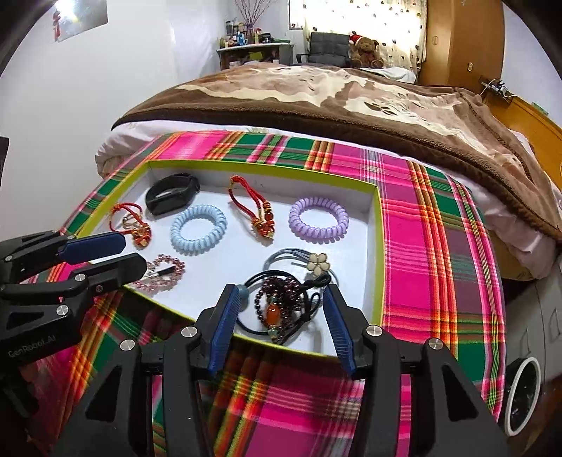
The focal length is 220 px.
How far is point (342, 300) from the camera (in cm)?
9.9
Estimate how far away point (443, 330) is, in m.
0.12
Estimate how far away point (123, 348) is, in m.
0.06
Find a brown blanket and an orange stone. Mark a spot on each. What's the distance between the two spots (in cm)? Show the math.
Brown blanket: at (445, 127), depth ≈ 60.9 cm
Orange stone: at (272, 311), depth ≈ 13.2 cm
Gap across the image ≈ 85.1 cm
Depth gap = 60.9 - 13.2 = 47.7 cm
Straight-line distance = √(gap across the image² + depth gap²) = √(85.1² + 47.7²) = 97.6 cm
